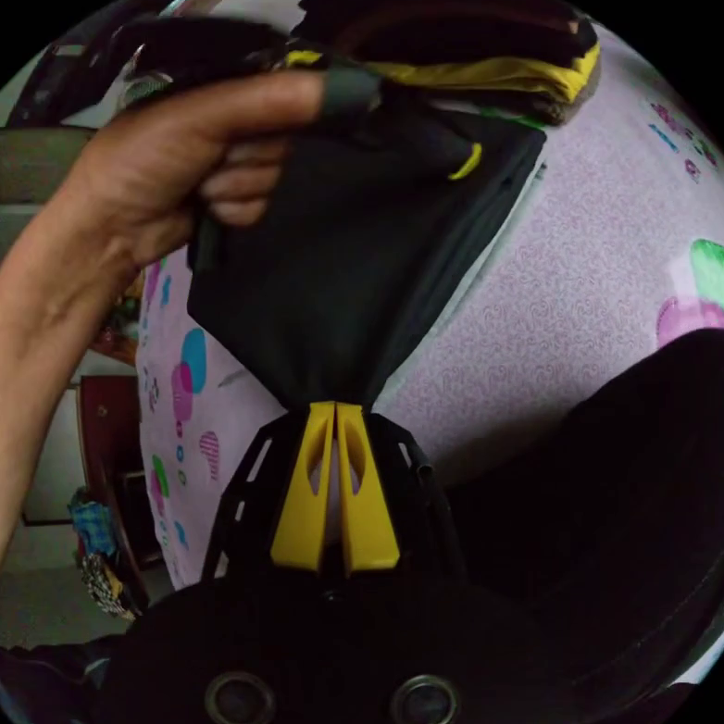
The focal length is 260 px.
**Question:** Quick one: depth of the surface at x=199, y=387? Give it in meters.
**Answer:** Approx. 0.380 m

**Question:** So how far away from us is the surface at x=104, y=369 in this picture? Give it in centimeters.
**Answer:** Approx. 189.1 cm

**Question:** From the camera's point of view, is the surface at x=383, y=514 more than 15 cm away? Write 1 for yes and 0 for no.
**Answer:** 0

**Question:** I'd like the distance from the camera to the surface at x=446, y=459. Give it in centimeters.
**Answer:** Approx. 18.3 cm

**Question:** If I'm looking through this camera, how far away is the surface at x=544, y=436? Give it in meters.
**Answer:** Approx. 0.151 m

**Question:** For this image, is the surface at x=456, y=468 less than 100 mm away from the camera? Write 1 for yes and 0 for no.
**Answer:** 0

